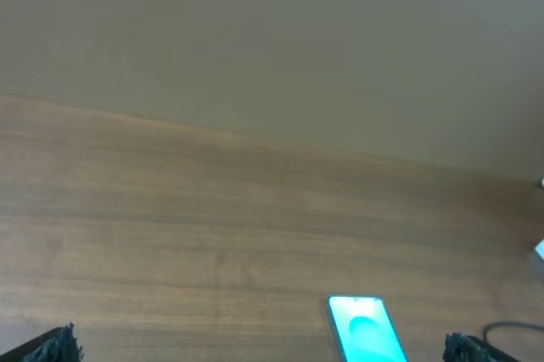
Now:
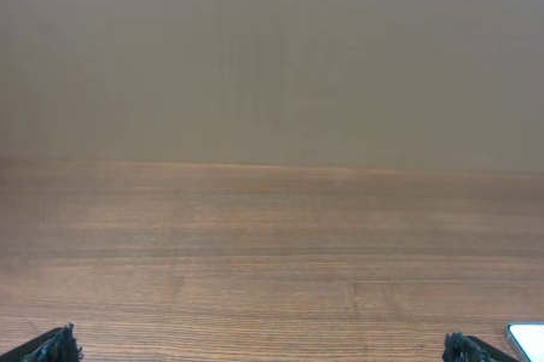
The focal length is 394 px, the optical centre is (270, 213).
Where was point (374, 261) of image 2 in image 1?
[239, 234]
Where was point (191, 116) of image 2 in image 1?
[78, 59]
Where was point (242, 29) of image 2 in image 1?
out of view
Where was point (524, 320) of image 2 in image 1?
[341, 293]
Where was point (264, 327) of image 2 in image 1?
[134, 293]
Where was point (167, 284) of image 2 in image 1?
[44, 246]
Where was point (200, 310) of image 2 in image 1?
[75, 275]
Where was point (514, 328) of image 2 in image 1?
[332, 299]
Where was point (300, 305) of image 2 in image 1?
[169, 273]
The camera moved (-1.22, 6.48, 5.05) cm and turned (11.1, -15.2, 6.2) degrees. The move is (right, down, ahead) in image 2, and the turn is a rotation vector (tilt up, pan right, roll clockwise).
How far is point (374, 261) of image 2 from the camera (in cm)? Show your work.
Same point in image 1: (239, 234)
Lens distortion: small
Without the rotation = (239, 234) rotated by (-11.1, 15.2, -6.2) degrees = (352, 311)
Disparity in y = 311 - 261 = 50 px
Pixels from centre = 311 - 213 = 98 px
Depth = (focal length · move down - pixels from centre · move ahead) / disparity = (394 · 6.48 - 98 · 5.05) / 50 = (2553.12 - 494.9) / 50 = 2058.22 / 50 = 41.2 cm
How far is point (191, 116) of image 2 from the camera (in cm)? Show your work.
Same point in image 1: (78, 59)
Lens distortion: small
Without the rotation = (78, 59) rotated by (-11.1, 15.2, -6.2) degrees = (192, 164)
Disparity in y = 164 - 116 = 48 px
Pixels from centre = 164 - 213 = -49 px
Depth = (focal length · move down - pixels from centre · move ahead) / disparity = (394 · 6.48 - (-49) · 5.05) / 48 = (2553.12 - (-247.45)) / 48 = 2800.57 / 48 = 58.3 cm
